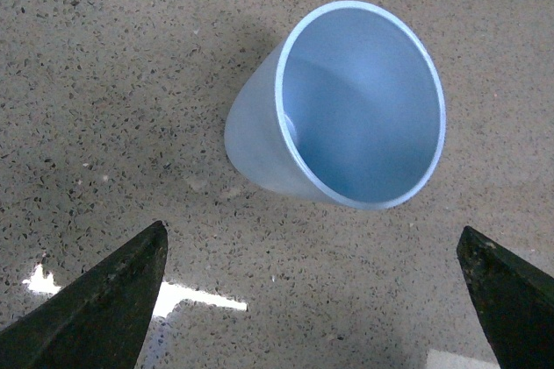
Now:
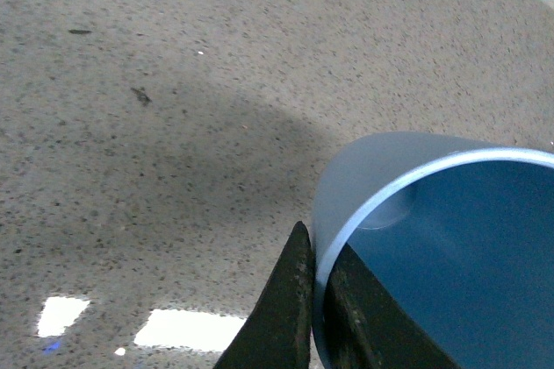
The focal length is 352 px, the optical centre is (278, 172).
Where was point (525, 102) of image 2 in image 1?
out of view
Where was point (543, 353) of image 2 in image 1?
out of view
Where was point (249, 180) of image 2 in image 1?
hidden
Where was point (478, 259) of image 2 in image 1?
out of view
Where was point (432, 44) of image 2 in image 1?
[519, 39]
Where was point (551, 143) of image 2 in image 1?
out of view
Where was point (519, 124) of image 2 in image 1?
out of view
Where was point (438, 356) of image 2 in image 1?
on the gripper
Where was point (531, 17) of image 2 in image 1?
out of view
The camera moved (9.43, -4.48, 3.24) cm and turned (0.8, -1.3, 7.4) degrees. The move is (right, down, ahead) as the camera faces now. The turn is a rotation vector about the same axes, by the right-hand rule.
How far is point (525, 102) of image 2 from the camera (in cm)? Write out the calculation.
In image 1: out of view, so can't triangulate
Depth ≈ 36.7 cm
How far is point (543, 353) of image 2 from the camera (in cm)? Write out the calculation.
In image 1: out of view, so can't triangulate
Depth ≈ 10.3 cm
